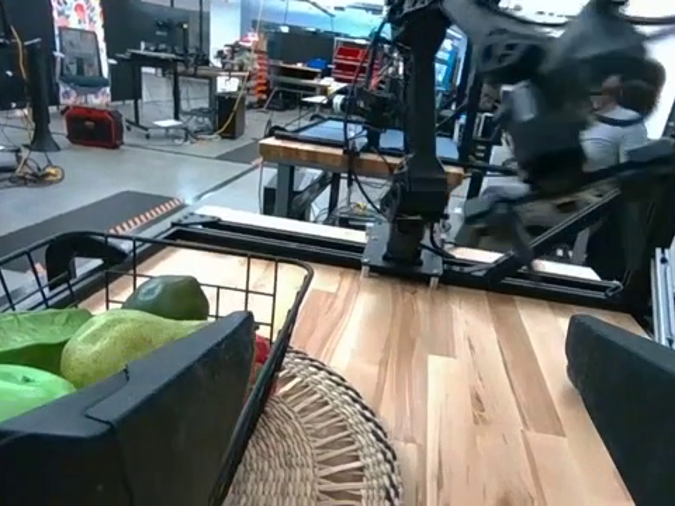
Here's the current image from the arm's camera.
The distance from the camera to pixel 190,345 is 87 mm.
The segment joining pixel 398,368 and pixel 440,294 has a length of 202 mm.
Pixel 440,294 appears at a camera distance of 657 mm.
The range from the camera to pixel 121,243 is 635 mm.
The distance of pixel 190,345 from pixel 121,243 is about 607 mm.
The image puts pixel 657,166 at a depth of 353 mm.
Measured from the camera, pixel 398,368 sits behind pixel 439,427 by 80 mm.
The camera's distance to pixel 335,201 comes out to 2406 mm.
